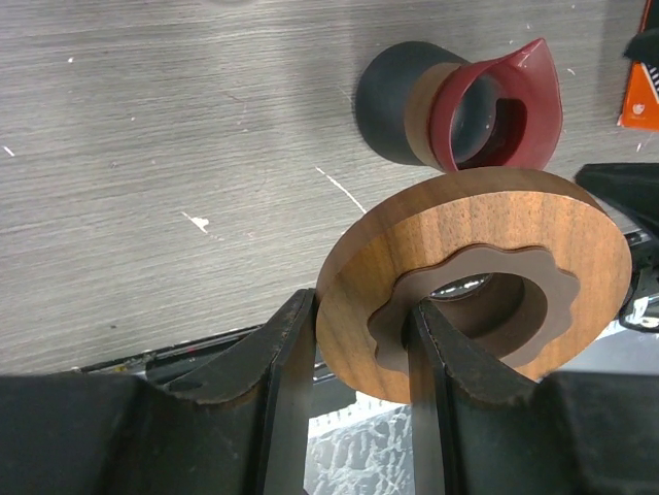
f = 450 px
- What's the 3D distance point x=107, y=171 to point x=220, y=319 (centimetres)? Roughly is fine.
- 14 cm
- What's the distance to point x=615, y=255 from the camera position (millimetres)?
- 122 mm
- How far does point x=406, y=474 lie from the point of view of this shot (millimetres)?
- 505 mm
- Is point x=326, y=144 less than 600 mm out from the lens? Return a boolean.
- true
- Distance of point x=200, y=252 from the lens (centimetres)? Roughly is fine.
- 35 cm
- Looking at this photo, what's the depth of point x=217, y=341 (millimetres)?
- 383 mm
